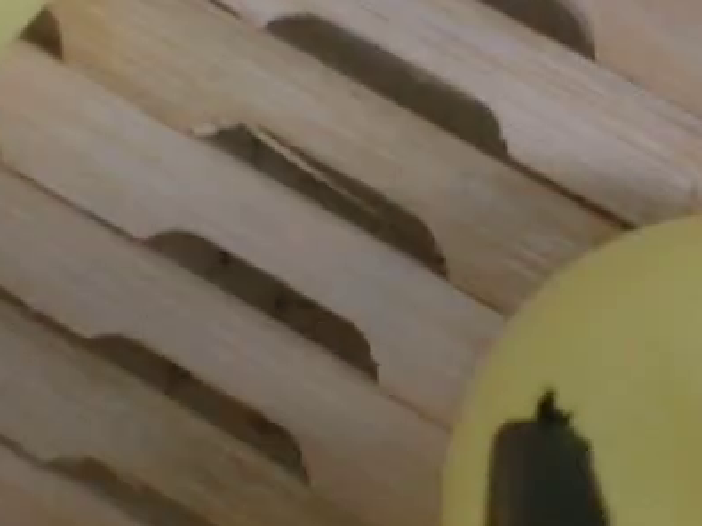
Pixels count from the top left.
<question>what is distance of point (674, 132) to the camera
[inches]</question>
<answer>approx. 6.8 in</answer>
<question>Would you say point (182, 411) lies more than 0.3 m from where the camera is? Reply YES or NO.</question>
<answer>NO</answer>
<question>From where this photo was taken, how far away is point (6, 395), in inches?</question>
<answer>approx. 7.1 in</answer>
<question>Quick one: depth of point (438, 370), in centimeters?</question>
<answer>approx. 17.7 cm</answer>
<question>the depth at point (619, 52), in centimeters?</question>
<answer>approx. 17.3 cm</answer>
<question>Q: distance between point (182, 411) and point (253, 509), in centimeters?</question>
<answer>approx. 1.3 cm</answer>
